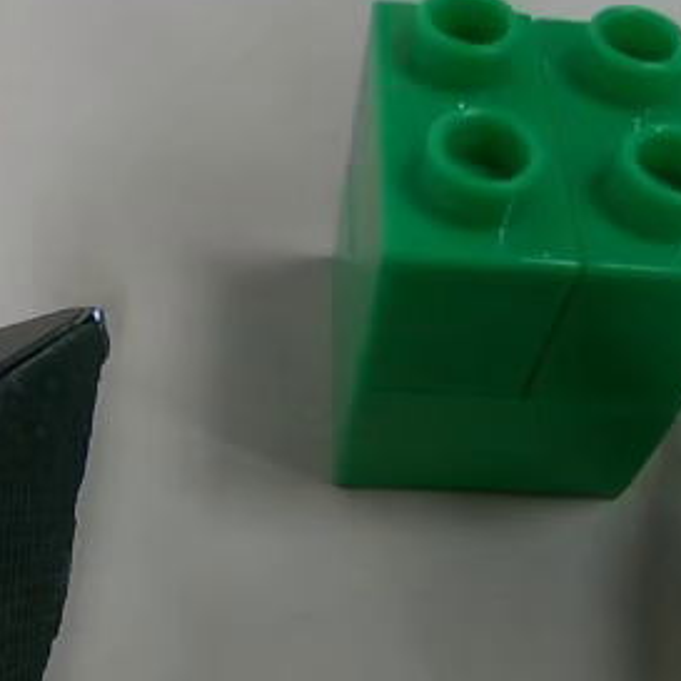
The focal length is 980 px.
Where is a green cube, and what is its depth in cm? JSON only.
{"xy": [545, 250], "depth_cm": 7.8}
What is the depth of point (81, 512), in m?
0.10
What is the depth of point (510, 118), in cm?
8.1
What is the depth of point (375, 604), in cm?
9.9
